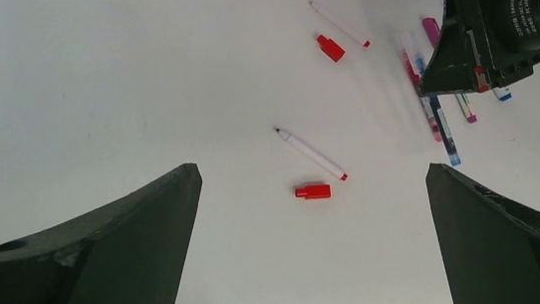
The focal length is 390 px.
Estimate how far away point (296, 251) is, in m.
0.369
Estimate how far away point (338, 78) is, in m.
0.433
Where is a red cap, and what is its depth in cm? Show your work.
Position in the image: (310, 192)
Opposite edges: (295, 193), (330, 190)
Size in pixels = sqrt((330 - 295)^2 + (193 - 190)^2) = 35 px
True size: about 3.4 cm
Depth = focal length * true size / size in pixels = 390 * 3.4 / 35 = 37.9 cm
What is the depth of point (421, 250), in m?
0.399
